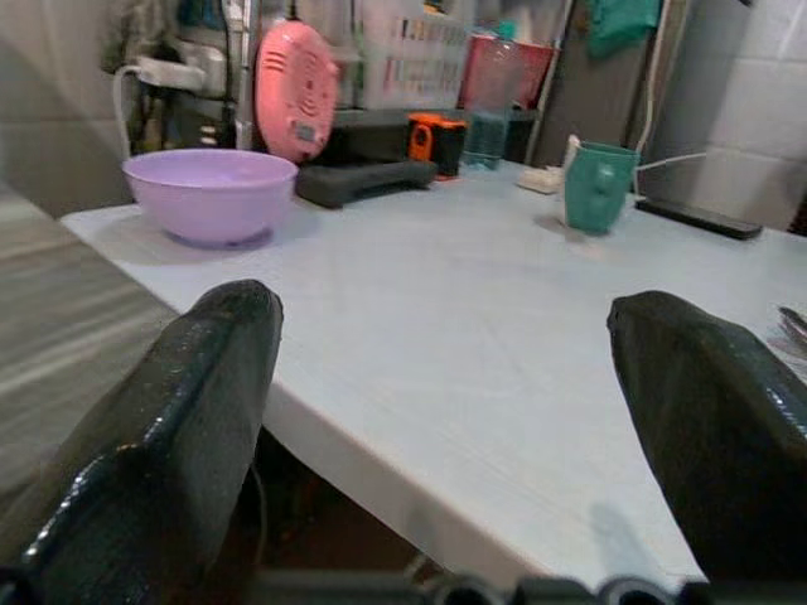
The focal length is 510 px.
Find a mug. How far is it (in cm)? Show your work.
Pixel: (598, 184)
Edge pixels: (564, 180), (625, 196)
Span in the image = sqrt((625 - 564)**2 + (196 - 180)**2) = 63 px
True span ~ 7.0 cm
Distance = focal length * true span / span in the image = 510 * 7.0 / 63 = 56.7 cm
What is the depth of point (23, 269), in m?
0.375
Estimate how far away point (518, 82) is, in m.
0.862
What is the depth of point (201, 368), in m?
0.065
